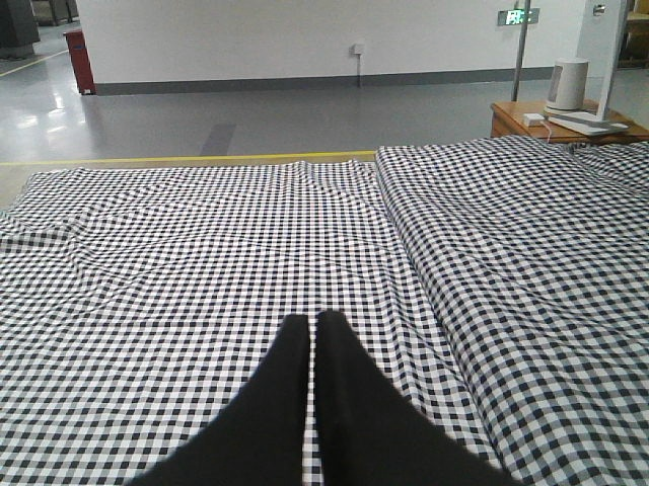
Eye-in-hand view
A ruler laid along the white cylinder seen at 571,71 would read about 0.2 m.
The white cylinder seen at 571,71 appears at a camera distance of 1.9 m.
